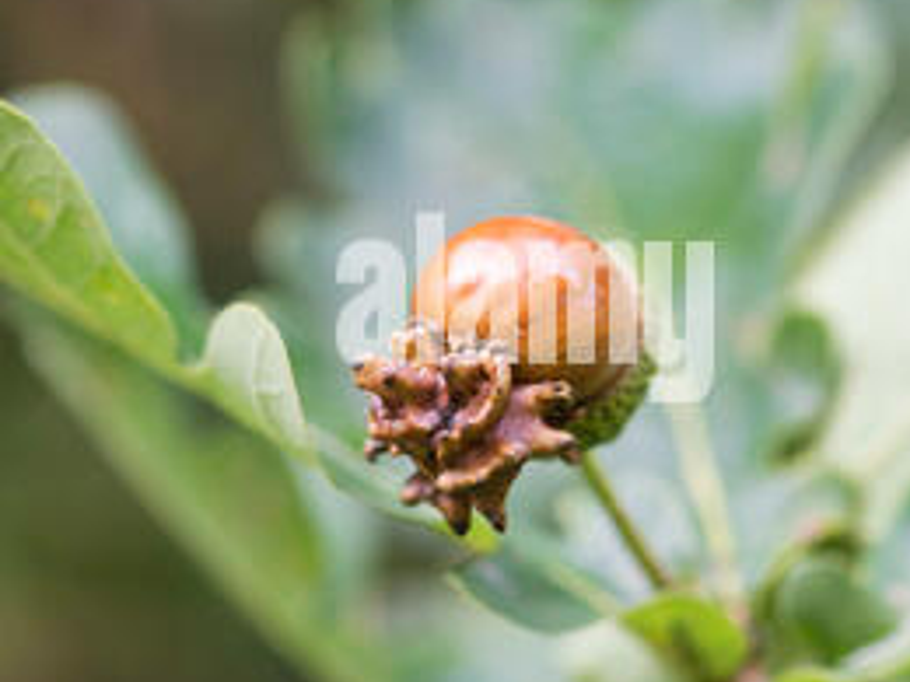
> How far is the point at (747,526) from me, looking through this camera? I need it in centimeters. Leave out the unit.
30
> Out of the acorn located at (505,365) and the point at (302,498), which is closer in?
acorn located at (505,365)
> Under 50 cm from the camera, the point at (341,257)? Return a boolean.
true
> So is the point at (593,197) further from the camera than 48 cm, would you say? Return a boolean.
false
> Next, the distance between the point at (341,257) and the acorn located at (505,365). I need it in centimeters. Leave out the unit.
11
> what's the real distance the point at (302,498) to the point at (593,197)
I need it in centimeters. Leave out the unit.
5
